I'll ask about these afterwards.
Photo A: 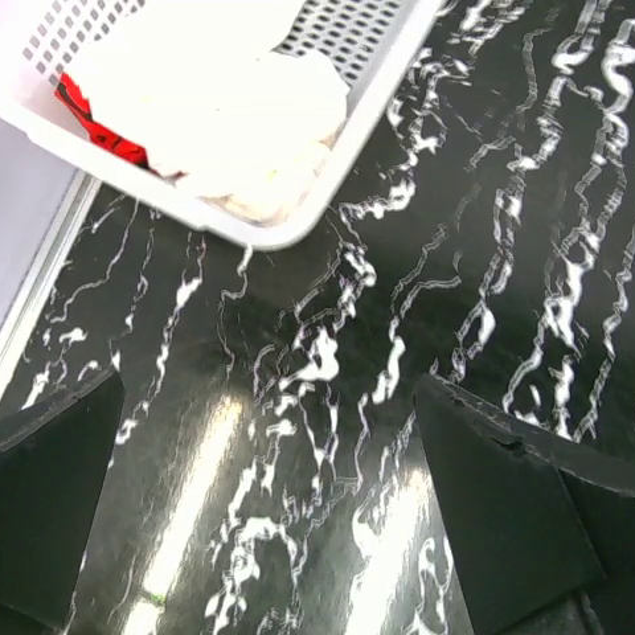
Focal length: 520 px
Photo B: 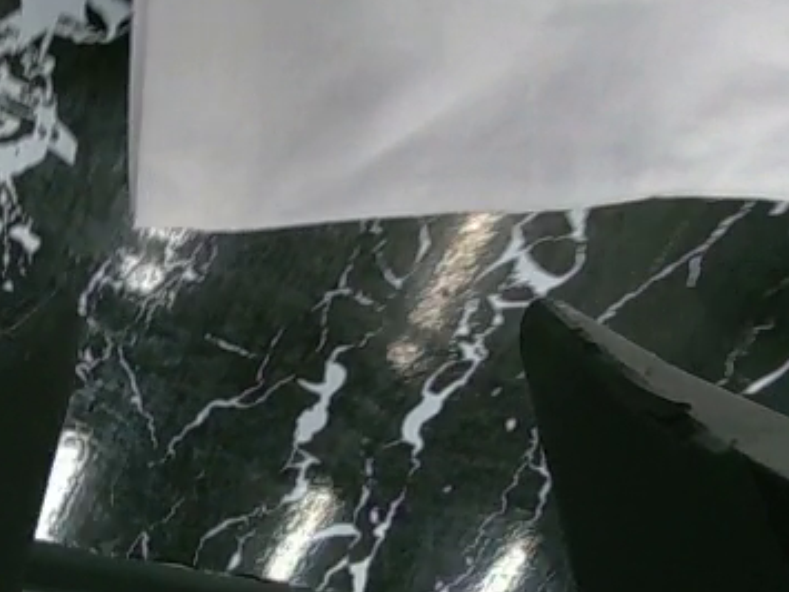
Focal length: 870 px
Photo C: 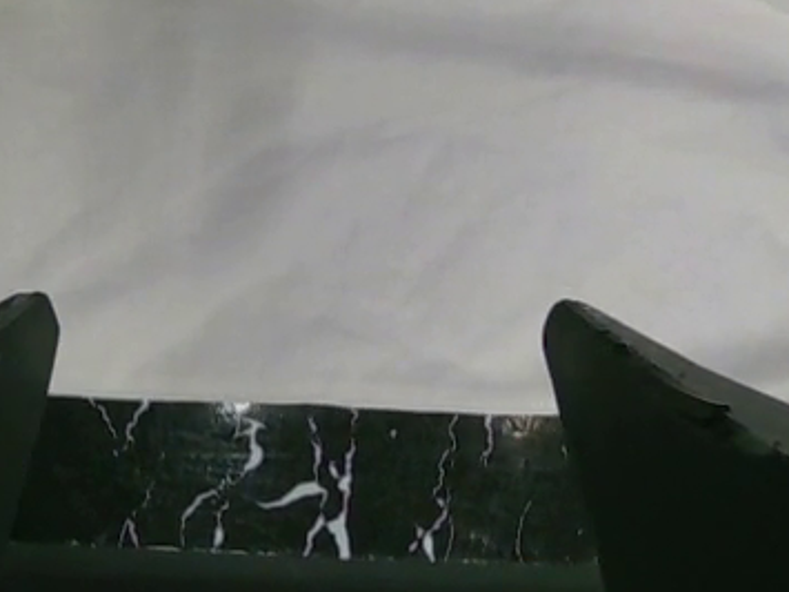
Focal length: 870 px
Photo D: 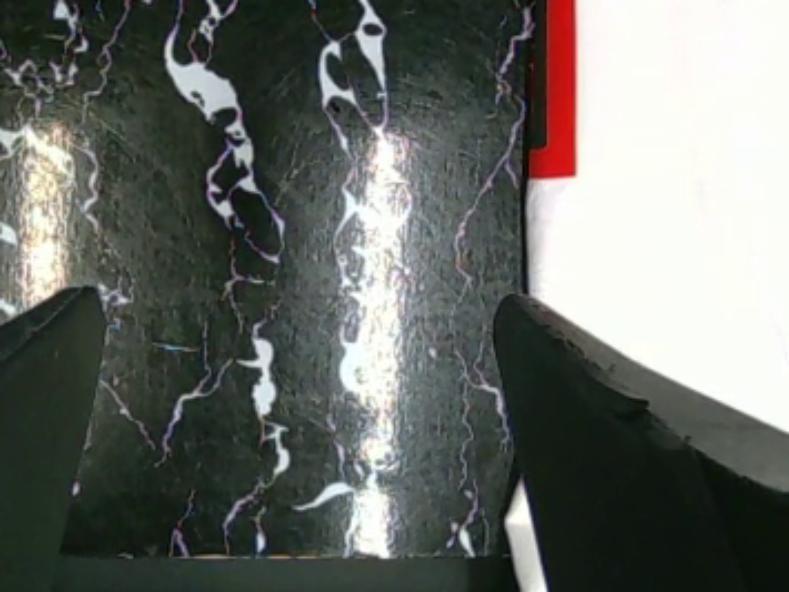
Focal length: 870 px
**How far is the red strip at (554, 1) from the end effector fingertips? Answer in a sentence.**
The gap between the jaw tips and the red strip at (554, 1) is about 8.0 inches.

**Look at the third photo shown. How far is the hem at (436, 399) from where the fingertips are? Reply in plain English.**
Straight-line range from the fingertips to the hem at (436, 399): 6.6 inches.

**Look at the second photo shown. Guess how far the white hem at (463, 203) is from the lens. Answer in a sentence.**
Seen from the camera, the white hem at (463, 203) lies at a depth of 9.1 inches.

